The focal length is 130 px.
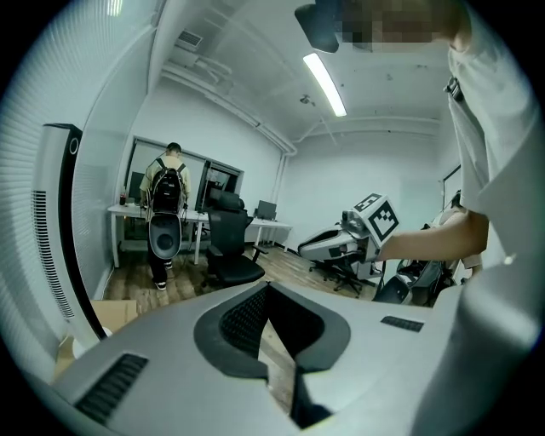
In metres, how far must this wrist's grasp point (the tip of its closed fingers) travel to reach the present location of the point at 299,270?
2.690

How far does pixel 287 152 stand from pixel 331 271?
11.022ft

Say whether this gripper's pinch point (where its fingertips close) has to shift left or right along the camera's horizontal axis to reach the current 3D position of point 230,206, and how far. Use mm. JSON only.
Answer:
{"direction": "left", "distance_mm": 485}

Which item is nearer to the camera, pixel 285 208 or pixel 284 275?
pixel 284 275

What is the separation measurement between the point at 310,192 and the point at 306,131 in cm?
181.2

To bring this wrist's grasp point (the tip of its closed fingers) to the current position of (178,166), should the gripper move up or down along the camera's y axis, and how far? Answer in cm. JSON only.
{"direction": "up", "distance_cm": 62.5}

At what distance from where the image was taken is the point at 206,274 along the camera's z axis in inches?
65.26

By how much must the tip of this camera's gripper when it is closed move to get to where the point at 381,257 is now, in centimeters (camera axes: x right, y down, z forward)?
(18.5, 1.3, 6.9)

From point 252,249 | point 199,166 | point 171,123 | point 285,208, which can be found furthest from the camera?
point 285,208

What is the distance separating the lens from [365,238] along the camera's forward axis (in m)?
0.172

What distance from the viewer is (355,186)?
8.294 ft

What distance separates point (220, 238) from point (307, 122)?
3.457m

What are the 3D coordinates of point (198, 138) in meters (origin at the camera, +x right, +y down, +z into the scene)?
(-1.298, -1.487, 1.941)

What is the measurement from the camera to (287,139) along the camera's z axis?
2980mm

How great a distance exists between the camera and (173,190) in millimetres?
1052

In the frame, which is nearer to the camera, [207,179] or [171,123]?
[171,123]

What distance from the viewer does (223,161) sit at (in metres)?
2.414

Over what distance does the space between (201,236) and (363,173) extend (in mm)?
3806

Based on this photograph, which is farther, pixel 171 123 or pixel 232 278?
pixel 171 123

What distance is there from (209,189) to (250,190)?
0.978 m

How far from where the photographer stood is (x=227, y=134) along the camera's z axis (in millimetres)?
2297

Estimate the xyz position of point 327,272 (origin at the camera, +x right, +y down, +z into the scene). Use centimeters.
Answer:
(129.3, 118.4, 265.1)

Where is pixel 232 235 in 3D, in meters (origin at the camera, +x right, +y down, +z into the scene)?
(-0.448, 0.189, 1.508)

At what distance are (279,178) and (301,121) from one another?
167.6 centimetres

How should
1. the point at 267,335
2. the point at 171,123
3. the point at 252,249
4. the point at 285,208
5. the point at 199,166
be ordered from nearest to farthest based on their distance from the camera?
1. the point at 267,335
2. the point at 171,123
3. the point at 199,166
4. the point at 252,249
5. the point at 285,208

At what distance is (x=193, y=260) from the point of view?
75.83 inches

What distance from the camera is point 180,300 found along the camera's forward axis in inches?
41.52
